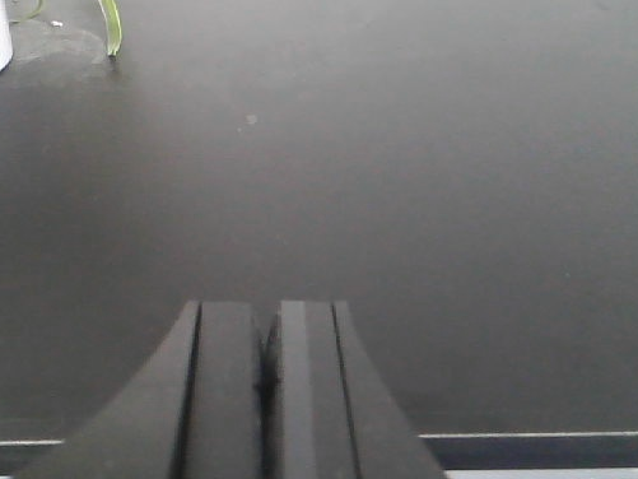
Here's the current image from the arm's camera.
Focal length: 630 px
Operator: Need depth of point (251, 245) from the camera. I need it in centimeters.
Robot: Approx. 33.8 cm.
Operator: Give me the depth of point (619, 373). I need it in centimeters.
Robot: Approx. 27.5 cm.
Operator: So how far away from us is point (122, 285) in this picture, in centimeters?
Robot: Approx. 31.6 cm.
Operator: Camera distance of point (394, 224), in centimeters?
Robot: Approx. 35.0 cm.
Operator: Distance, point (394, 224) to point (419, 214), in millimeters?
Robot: Approx. 17 mm.
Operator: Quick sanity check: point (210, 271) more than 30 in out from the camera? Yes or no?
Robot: No.
